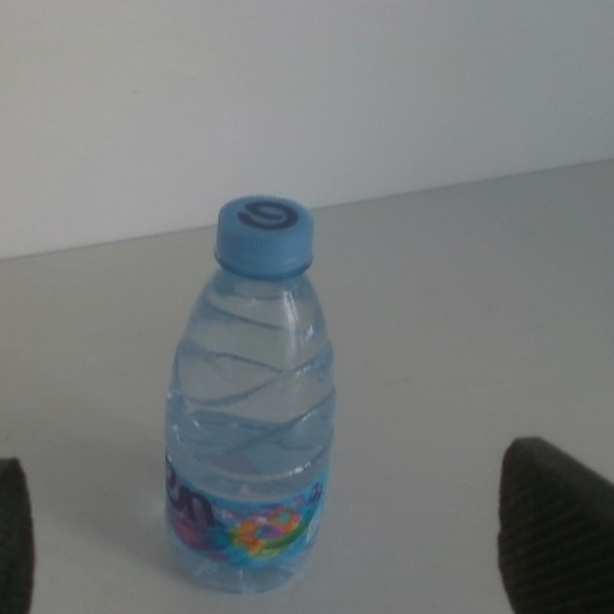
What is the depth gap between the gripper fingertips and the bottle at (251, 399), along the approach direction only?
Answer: 5.1 inches.
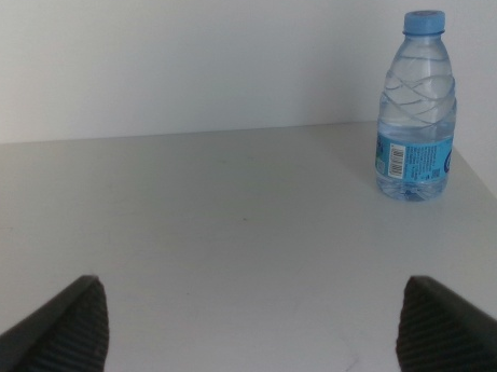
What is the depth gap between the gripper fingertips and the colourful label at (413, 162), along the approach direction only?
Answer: 11.9 inches.
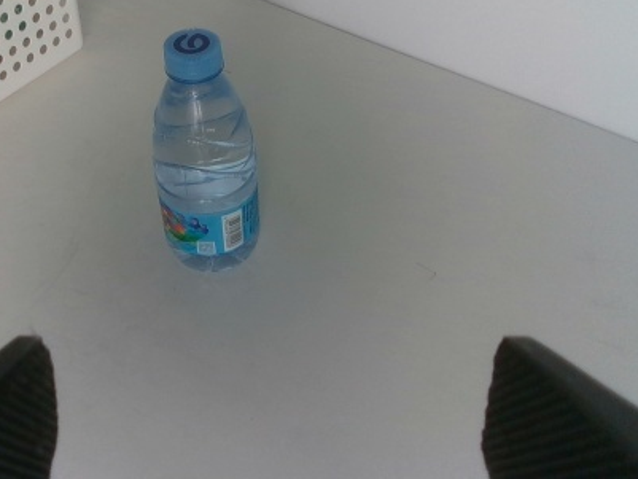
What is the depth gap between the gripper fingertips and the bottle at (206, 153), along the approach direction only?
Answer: 11.5 inches.
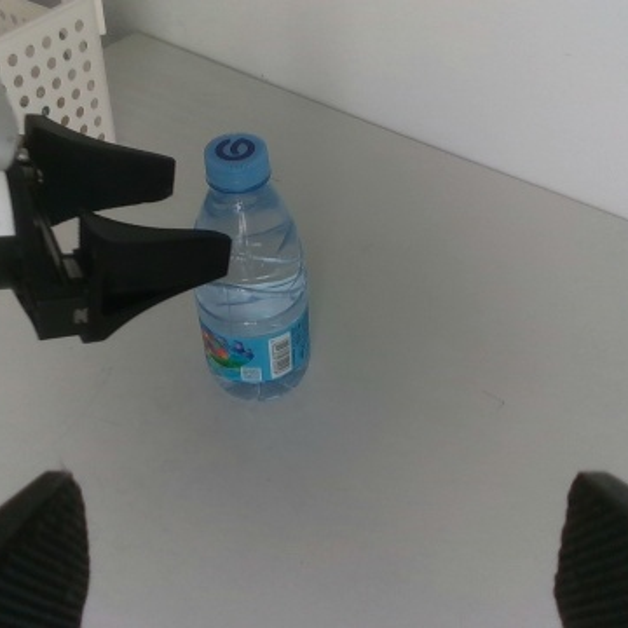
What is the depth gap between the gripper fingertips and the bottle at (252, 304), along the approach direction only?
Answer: 11.7 inches.
